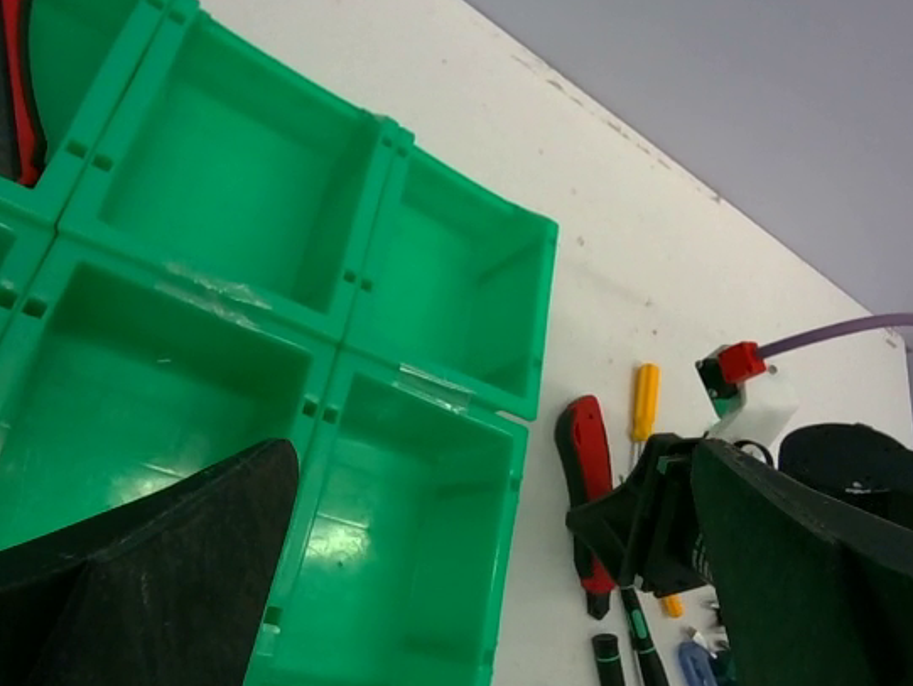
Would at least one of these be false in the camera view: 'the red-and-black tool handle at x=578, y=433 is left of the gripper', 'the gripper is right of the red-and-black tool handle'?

yes

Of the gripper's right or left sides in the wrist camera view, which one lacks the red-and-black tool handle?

left

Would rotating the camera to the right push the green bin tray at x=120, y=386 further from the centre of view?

yes

